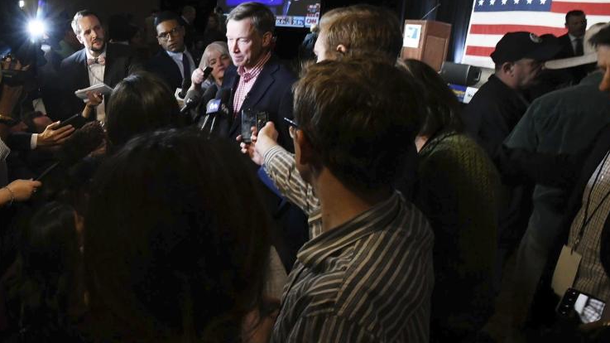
Q: More than 0.12 ft wide: is that true of the smartphone seen at (580, 306)?
A: Yes.
Q: Report the depth value at the smartphone seen at (580, 306). In feet, please.
A: 5.1 ft.
